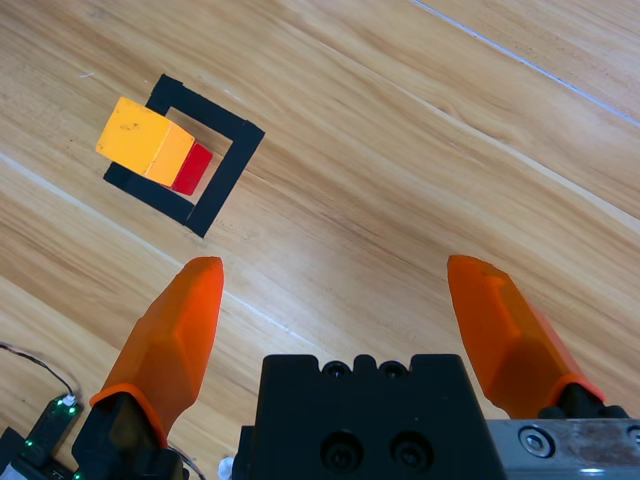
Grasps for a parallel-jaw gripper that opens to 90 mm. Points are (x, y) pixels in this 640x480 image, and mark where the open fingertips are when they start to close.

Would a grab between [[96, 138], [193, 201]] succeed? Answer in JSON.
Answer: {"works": true}

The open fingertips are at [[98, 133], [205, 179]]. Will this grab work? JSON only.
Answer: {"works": true}

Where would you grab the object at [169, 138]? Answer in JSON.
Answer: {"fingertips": [[131, 187], [180, 108]]}

